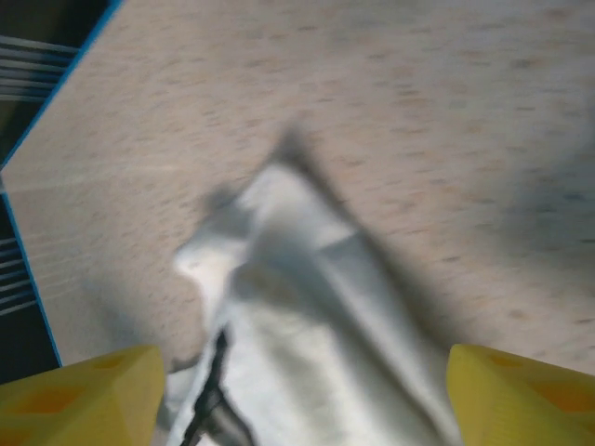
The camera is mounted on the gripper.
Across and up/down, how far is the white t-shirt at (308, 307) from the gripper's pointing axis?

It's 2 mm to the right and 23 mm down.

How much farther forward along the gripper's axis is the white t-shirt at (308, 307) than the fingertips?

About 50 mm, forward only.

